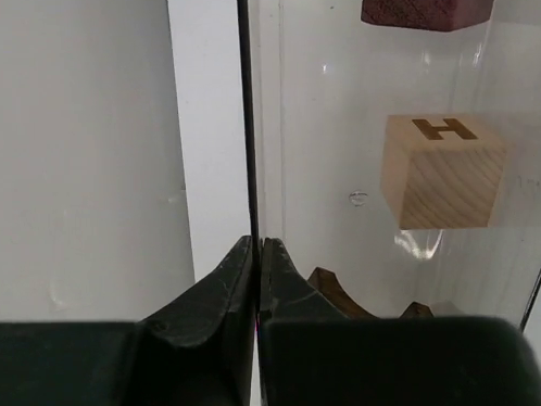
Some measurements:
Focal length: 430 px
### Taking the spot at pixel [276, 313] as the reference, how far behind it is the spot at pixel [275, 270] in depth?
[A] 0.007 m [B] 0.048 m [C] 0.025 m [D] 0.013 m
[C] 0.025 m

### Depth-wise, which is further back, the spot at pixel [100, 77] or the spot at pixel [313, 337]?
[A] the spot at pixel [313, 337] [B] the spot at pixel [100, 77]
[B] the spot at pixel [100, 77]

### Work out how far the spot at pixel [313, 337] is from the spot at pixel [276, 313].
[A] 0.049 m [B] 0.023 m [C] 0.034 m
[A] 0.049 m

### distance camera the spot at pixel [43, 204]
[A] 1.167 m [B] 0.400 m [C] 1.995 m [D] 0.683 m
[B] 0.400 m

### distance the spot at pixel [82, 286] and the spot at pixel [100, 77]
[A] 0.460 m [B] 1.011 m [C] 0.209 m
[C] 0.209 m

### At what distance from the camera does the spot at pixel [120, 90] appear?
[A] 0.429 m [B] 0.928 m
[A] 0.429 m

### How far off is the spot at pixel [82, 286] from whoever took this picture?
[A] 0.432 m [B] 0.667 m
[A] 0.432 m

